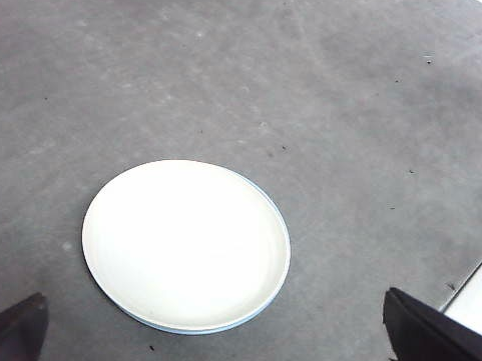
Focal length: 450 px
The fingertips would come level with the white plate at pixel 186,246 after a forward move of 0.324m.
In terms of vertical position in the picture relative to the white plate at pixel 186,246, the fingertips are further down.
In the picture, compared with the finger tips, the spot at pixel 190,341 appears lower.
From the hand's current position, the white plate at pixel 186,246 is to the left.
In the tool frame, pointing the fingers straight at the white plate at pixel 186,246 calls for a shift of 0.034m left and 0.148m down.
